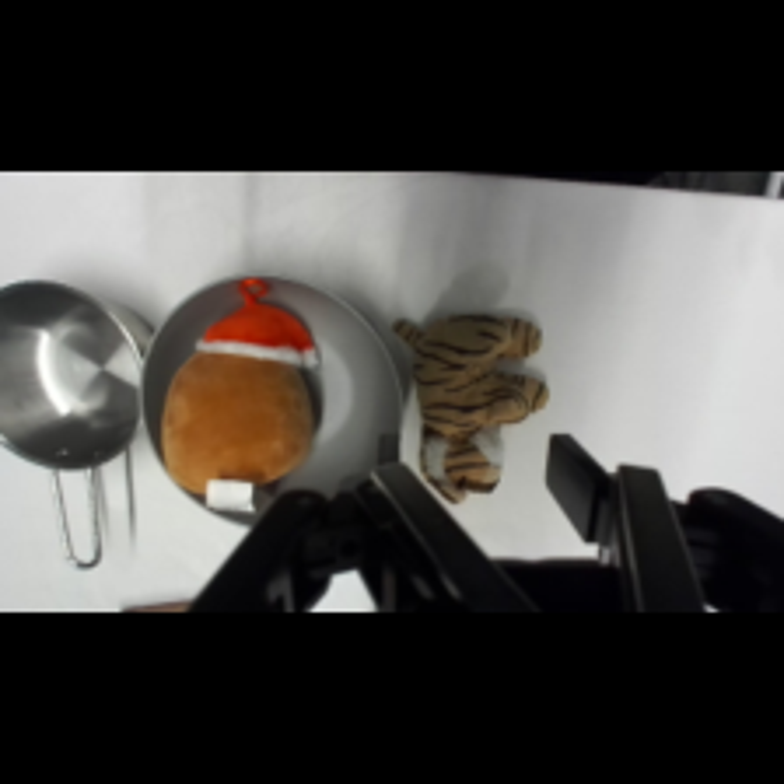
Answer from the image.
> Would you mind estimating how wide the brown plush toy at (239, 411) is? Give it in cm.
8.2 centimetres, roughly.
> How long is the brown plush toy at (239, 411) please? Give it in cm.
12.9 centimetres, roughly.
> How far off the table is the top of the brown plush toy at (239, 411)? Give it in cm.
It reaches 8.8 centimetres.
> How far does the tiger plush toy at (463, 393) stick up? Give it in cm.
It stands 6.9 centimetres high.
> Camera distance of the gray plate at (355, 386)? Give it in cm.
33.4 centimetres from the camera.
